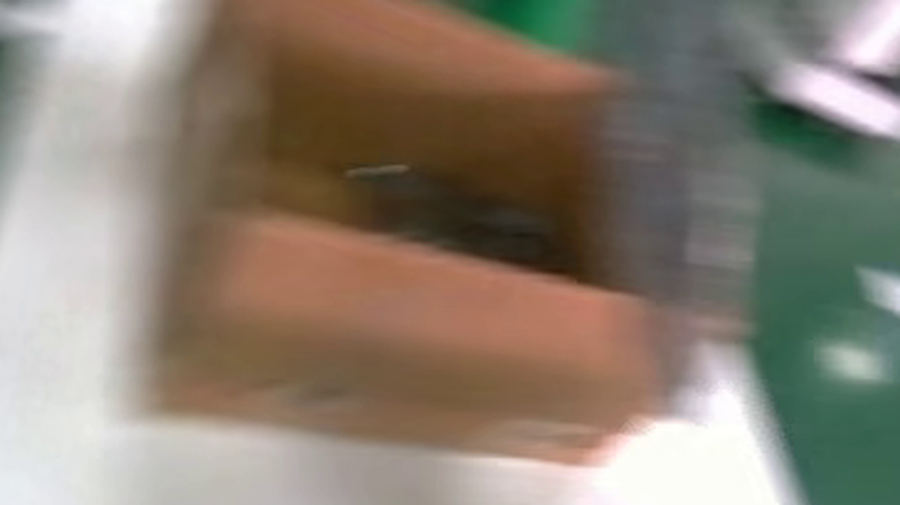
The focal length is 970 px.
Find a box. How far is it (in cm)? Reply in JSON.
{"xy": [306, 316], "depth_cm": 49.8}
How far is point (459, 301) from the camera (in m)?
0.516
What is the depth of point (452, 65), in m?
0.687
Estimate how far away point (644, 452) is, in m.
0.727
